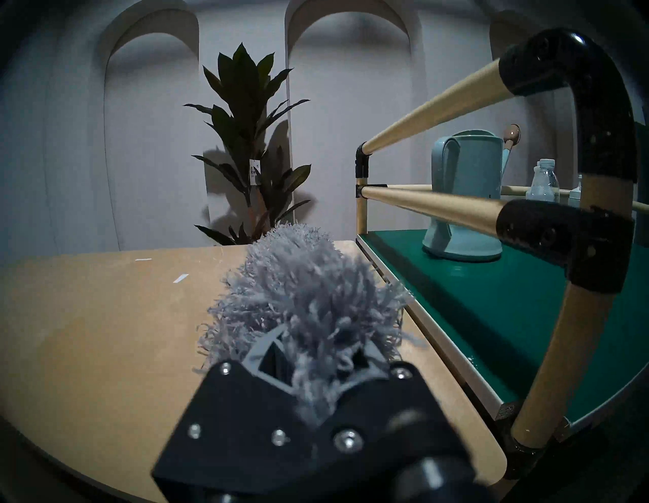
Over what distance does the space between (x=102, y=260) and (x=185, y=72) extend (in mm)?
1414

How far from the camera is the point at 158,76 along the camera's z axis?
4.435 ft

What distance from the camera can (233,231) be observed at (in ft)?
4.42

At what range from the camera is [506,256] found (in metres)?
0.42

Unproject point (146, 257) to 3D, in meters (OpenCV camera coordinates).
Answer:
(-0.434, 0.020, 0.582)

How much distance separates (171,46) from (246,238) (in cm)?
137.9

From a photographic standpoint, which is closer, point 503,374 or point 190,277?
point 503,374

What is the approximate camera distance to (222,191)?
1.40 meters

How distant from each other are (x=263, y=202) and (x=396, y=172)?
35.31 inches

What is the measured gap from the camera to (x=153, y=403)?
170 mm

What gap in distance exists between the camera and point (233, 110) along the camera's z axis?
103.6cm

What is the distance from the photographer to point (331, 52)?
1401 mm

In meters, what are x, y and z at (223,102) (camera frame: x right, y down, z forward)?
(-0.522, -0.807, 1.266)

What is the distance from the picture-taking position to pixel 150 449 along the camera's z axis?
0.13 metres

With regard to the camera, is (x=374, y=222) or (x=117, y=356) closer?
(x=117, y=356)

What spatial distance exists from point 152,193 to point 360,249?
1588 millimetres

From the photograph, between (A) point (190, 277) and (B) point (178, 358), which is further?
(A) point (190, 277)
